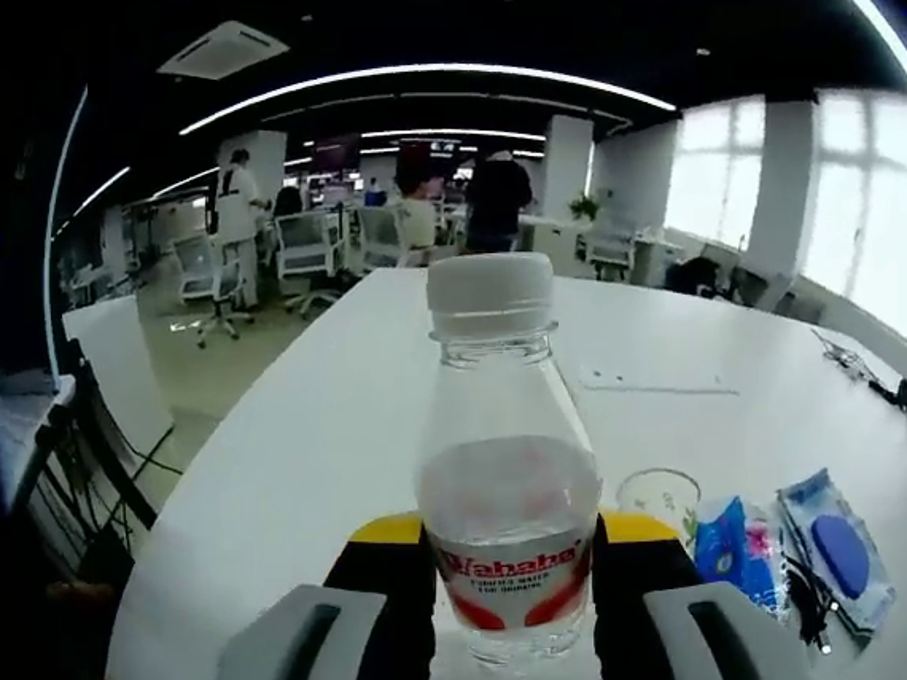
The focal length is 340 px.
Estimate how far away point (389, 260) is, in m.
2.134
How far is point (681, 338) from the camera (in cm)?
62.9
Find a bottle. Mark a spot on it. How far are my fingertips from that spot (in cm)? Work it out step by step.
Where the fingertips would meet: pixel (495, 501), depth ≈ 12.4 cm
Bottle: pixel (509, 480), depth ≈ 7.7 cm
Forward = object depth − fingertip depth = 7.7 − 12.4 = -4.7 cm
Right of the fingertips ≈ 0.4 cm
Down from the fingertips ≈ -2.5 cm
Straight-line distance = √(forward² + right² + down²) = √((-4.7)² + 0.4² + (-2.5)²) = 5.3 cm
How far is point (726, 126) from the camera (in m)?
2.372
